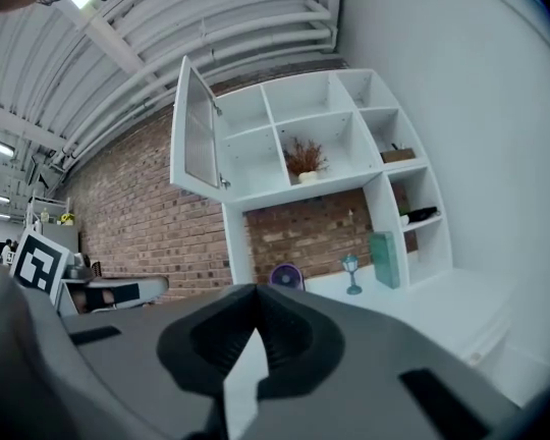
So which is further, the point at <187, 233> or the point at <307, 169>? the point at <187, 233>
how far between the point at <319, 221> and the point at <239, 175> about 53.4 cm
what's the real distance the point at <289, 243> to the point at <356, 237> about 39.1 cm
